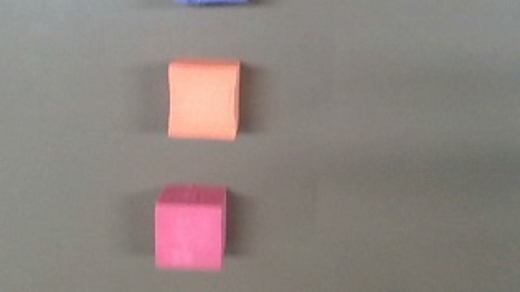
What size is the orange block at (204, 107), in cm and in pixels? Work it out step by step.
Actual size ≈ 6.9 cm
Edge pixels: (204, 60), (204, 137)
Apparent size = 137 - 60 = 77 px
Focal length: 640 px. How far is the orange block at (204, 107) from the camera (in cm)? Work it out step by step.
Distance = focal length * actual size / apparent size = 640 * 6.9 / 77 = 57.4 cm
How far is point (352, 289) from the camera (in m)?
0.626
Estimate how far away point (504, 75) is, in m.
0.593
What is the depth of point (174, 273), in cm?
63.4
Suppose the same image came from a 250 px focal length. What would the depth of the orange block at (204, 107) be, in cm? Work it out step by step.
Distance = focal length * actual size / apparent size = 250 * 6.9 / 77 = 22.4 cm
